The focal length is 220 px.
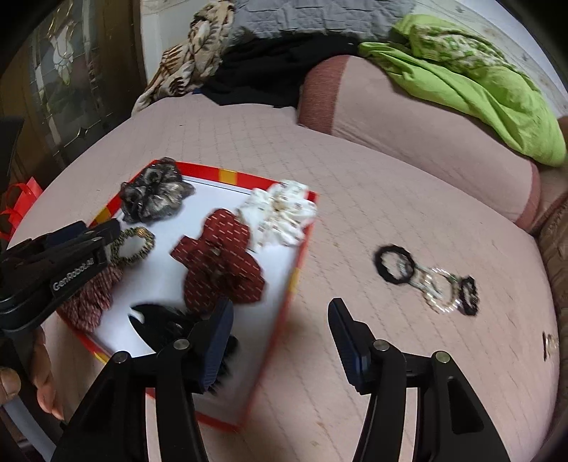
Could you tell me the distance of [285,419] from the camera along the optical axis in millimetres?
140

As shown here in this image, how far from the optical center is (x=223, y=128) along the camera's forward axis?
41.6cm

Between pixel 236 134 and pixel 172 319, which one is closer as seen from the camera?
pixel 172 319

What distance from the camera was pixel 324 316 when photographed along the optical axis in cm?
20.3

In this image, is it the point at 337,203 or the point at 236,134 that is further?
the point at 236,134

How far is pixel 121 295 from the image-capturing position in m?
0.184

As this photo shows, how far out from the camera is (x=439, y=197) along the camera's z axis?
343 millimetres

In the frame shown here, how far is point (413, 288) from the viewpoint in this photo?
0.229m

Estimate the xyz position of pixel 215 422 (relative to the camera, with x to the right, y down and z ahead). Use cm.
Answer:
(-5.1, 13.9, 12.3)

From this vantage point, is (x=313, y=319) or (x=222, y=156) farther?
(x=222, y=156)

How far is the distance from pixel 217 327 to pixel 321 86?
546mm

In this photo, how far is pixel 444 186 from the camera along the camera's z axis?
37.9cm

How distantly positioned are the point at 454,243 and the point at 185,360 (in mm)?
386

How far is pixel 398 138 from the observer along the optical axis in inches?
16.26

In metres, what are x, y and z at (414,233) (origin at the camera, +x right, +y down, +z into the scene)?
(0.198, -0.018, 0.279)

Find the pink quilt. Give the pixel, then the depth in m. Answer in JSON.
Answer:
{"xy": [391, 199], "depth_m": 0.318}

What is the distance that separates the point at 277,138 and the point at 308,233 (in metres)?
0.283

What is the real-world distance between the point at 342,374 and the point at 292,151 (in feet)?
1.187
